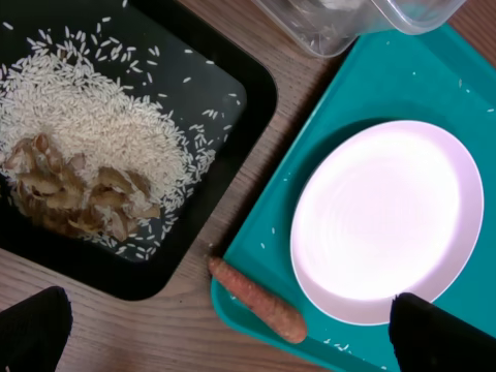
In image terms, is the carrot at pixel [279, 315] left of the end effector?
No
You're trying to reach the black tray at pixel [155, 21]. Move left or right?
Left
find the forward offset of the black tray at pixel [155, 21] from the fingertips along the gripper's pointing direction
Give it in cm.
18.9 cm
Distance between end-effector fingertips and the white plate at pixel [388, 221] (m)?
0.253 m
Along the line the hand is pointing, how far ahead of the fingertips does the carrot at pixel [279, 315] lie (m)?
0.131 m
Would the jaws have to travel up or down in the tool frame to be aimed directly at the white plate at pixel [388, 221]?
Down
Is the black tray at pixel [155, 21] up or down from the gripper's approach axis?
Up
